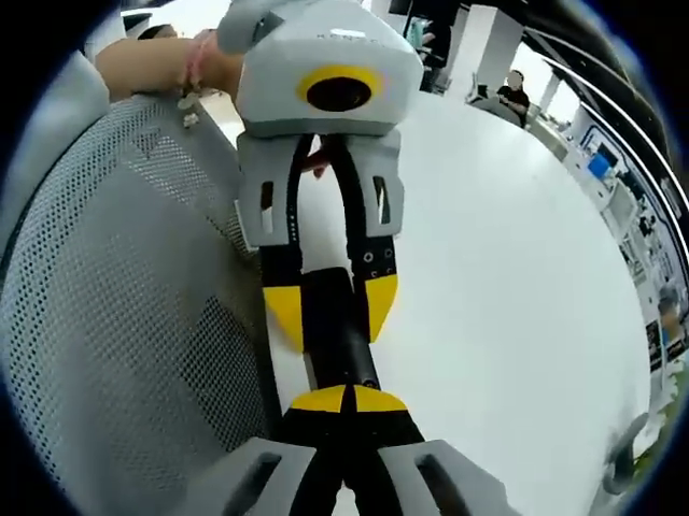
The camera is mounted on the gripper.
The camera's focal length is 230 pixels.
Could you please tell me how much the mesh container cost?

The photo can't show that.

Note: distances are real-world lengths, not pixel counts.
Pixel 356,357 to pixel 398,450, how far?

0.086 m

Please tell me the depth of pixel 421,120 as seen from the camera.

0.372 m

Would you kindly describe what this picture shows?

A fisheye view shows grey and black grippers with yellow tips around a dark object, beside a grey mesh container and a white tabletop in a bright indoor workspace.

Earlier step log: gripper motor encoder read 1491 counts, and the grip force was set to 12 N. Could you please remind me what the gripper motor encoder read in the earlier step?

It read 1491 counts.

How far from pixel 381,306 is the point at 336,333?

0.033 m

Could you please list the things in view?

Two grippers with yellow tips, a dark object, a grey mesh container, a white table, a person's arm and people in the background.

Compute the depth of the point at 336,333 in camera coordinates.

0.142 m

